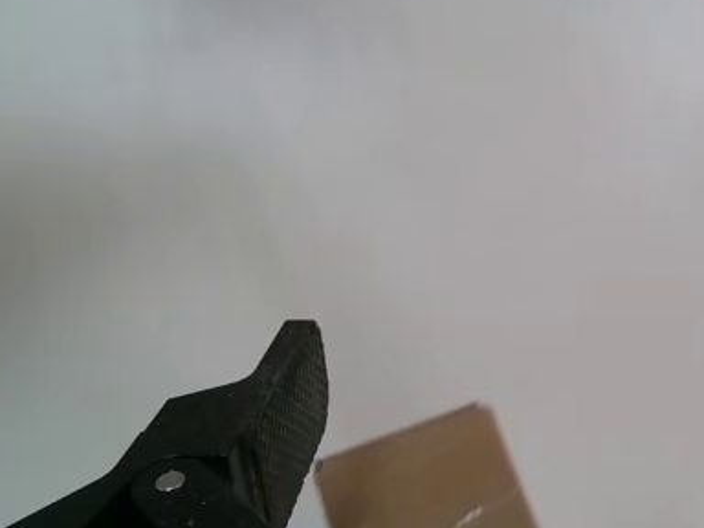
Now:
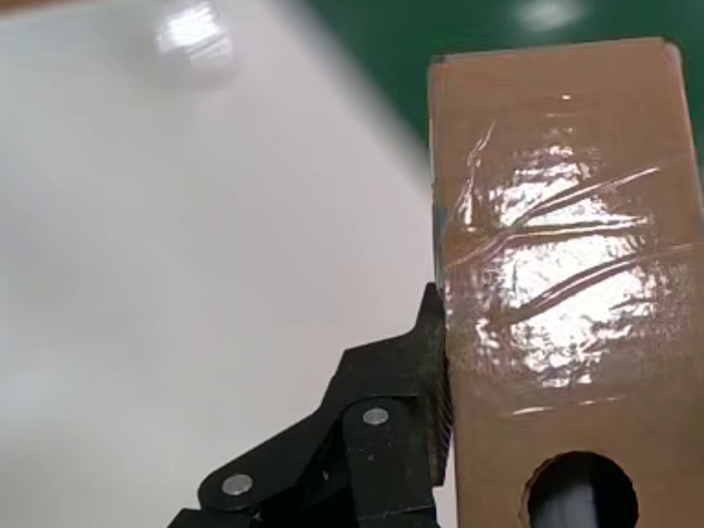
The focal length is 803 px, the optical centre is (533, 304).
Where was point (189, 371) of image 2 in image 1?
[416, 109]
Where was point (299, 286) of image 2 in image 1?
[550, 37]
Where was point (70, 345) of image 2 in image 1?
[291, 61]
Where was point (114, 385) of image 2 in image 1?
[333, 111]
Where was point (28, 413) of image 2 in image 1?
[240, 124]
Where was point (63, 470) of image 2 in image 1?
[270, 190]
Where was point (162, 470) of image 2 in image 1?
[375, 209]
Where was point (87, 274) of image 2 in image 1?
out of view
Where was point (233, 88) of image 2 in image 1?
out of view
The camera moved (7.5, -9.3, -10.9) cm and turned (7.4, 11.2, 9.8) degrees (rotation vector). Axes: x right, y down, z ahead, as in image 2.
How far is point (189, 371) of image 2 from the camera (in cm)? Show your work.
Same point in image 1: (416, 109)
Lens distortion: small
Corrected for the turn = (416, 109) rotated by (-7.4, -11.2, -9.8) degrees = (230, 246)
Shift in y = 246 - 371 = -125 px
Pixels from centre = 246 - 304 = -58 px
Depth = (focal length * move down - pixels from centre * move ahead) / shift = (803 * (-9.3) - (-58) * (-10.9)) / (-125) = (-7467.9 - 632.2) / (-125) = -8100.1 / (-125) = 64.8 cm
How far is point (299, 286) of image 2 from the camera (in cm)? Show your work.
Same point in image 1: (550, 37)
Lens distortion: small
Corrected for the turn = (550, 37) rotated by (-7.4, -11.2, -9.8) degrees = (358, 158)
Shift in y = 158 - 286 = -128 px
Pixels from centre = 158 - 304 = -146 px
Depth = (focal length * move down - pixels from centre * move ahead) / shift = (803 * (-9.3) - (-146) * (-10.9)) / (-128) = (-7467.9 - 1591.4) / (-128) = -9059.3 / (-128) = 70.8 cm
